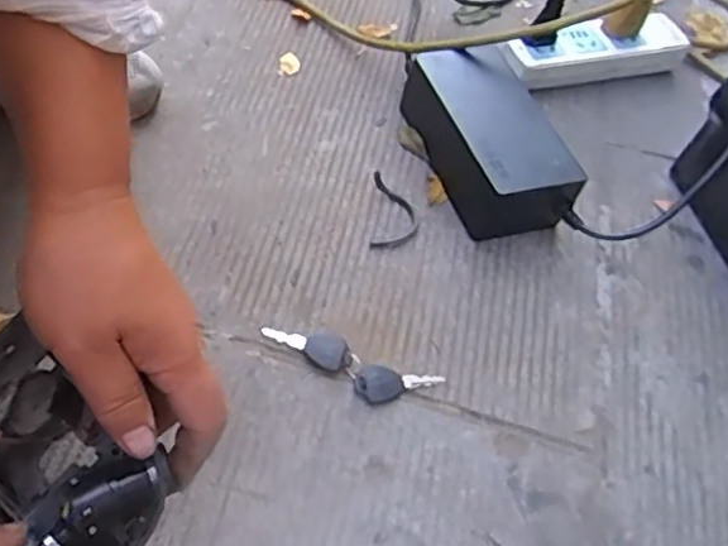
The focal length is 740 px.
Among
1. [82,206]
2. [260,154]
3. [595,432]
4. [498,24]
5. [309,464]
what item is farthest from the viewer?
[498,24]

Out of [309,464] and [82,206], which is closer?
[82,206]

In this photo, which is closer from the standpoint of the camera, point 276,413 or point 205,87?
point 276,413

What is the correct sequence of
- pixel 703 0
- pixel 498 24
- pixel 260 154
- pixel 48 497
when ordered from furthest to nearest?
pixel 703 0 → pixel 498 24 → pixel 260 154 → pixel 48 497

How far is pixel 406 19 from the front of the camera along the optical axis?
72.6cm

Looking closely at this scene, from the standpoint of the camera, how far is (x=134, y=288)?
29.1cm

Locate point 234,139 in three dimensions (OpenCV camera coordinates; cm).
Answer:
(-10.8, -11.0, 59.7)

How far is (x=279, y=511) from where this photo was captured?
0.45 metres

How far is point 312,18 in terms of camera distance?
27.83 inches

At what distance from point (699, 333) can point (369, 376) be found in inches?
10.09

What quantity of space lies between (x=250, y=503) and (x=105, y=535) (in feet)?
0.48

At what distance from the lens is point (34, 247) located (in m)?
0.28

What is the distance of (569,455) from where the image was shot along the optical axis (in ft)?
1.71

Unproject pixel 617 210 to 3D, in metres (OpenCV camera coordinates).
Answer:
(0.200, -0.053, 0.653)

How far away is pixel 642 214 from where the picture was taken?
659 millimetres

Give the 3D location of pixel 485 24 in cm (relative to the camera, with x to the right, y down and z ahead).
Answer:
(11.7, -25.0, 76.2)

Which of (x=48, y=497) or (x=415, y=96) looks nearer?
(x=48, y=497)

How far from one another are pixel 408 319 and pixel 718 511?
0.721ft

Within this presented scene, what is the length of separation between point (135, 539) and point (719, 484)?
38.4 centimetres

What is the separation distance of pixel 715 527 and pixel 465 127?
307mm

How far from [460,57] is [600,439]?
0.31 m

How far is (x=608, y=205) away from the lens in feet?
2.13

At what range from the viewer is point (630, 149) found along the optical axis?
70.4cm
